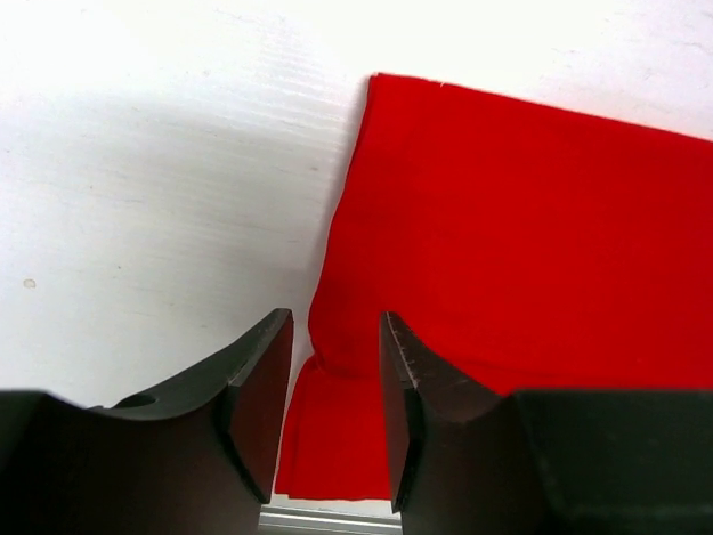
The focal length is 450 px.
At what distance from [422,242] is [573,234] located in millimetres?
70

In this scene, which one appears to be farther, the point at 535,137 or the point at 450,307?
the point at 450,307

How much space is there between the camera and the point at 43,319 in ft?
0.67

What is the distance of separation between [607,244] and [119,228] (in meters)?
0.22

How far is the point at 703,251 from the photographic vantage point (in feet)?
0.71

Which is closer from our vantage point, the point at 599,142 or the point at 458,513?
the point at 458,513

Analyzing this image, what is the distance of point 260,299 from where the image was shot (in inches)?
8.18

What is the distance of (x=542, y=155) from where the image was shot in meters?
0.19

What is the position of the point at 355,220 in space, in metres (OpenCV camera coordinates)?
(-0.001, -0.020, 0.195)

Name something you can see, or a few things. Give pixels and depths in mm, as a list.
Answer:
- red cloth (529, 232): 204 mm

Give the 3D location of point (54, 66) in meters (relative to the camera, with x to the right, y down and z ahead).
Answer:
(-0.110, -0.073, 0.160)

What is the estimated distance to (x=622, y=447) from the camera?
32 mm

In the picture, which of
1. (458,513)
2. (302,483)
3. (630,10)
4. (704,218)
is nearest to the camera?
(458,513)

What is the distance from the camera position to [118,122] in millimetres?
170

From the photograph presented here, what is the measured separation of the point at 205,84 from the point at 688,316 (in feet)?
0.84

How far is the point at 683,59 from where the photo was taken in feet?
0.58

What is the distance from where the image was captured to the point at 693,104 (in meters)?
0.19

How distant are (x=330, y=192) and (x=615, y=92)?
0.12 m
